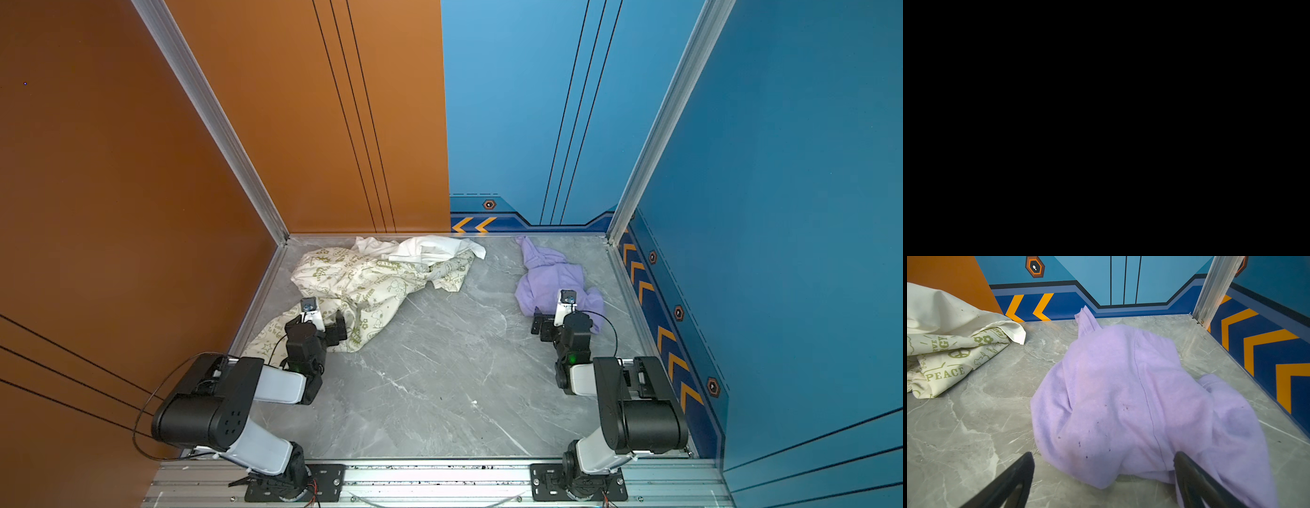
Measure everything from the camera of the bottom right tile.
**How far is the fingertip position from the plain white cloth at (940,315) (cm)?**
34.3 cm

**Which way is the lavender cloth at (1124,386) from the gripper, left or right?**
right

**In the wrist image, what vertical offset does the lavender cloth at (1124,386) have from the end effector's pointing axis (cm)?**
1.4 cm up

